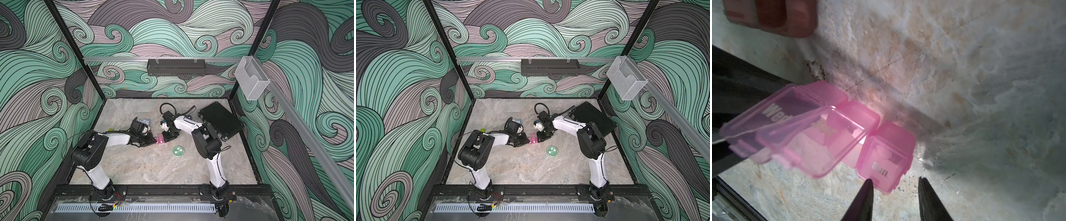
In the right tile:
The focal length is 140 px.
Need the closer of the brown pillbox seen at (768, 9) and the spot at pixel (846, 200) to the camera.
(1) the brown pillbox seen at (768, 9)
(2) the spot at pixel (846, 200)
(1) the brown pillbox seen at (768, 9)
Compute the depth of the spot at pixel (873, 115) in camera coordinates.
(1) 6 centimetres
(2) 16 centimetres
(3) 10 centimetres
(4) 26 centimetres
(3) 10 centimetres
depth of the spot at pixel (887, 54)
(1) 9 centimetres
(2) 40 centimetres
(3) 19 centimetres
(1) 9 centimetres
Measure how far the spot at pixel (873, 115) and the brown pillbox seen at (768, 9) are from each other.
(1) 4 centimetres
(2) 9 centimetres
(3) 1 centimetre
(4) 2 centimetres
(2) 9 centimetres
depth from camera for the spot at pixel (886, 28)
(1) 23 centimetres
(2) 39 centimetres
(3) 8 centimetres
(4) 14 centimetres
(3) 8 centimetres
